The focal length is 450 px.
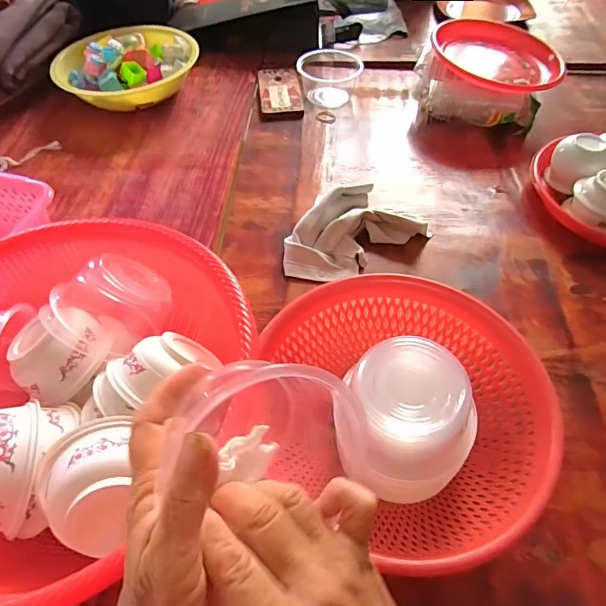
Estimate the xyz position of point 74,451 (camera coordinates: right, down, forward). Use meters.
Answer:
(-0.170, 0.111, 0.334)

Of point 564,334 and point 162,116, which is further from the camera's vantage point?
point 162,116

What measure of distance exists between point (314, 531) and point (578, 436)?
353 millimetres

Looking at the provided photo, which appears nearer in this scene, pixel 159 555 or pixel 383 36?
pixel 159 555

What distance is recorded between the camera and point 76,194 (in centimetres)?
68.3

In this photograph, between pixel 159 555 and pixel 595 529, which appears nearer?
pixel 159 555

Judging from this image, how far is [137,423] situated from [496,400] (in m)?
0.334

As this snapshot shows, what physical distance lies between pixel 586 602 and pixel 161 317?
1.516 ft

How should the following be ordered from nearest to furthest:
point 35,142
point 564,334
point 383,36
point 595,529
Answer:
1. point 595,529
2. point 564,334
3. point 35,142
4. point 383,36

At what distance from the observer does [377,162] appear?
70.7cm

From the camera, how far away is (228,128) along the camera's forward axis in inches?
30.68

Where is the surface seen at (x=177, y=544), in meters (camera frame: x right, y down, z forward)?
(-0.053, 0.103, 0.190)

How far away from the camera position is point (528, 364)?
39.0 cm

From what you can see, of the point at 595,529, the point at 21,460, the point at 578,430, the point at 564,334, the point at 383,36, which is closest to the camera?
the point at 21,460

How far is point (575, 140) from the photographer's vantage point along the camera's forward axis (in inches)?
24.69

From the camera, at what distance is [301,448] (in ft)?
1.371

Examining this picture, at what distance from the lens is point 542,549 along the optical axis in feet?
1.262

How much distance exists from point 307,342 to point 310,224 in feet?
0.607

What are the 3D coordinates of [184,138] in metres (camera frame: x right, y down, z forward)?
(-0.200, -0.278, 0.763)

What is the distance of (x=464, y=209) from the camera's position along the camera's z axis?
64.8 centimetres

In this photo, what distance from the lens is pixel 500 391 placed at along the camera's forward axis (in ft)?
1.382

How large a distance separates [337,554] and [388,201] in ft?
1.712

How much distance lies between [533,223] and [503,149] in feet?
0.612
